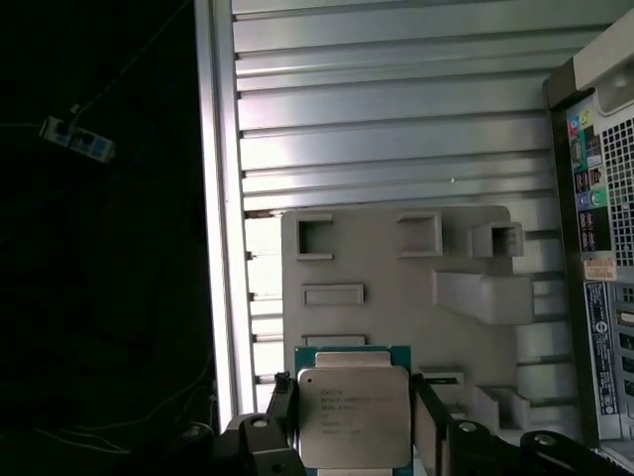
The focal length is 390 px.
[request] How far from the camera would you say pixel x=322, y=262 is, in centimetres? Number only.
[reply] 37.2
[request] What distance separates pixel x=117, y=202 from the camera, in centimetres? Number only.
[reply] 120.5
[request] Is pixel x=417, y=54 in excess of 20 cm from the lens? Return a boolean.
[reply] True
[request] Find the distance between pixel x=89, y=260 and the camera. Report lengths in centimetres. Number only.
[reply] 120.1
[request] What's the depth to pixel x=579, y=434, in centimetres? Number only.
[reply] 36.6
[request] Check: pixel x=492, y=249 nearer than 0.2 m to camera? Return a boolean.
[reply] False
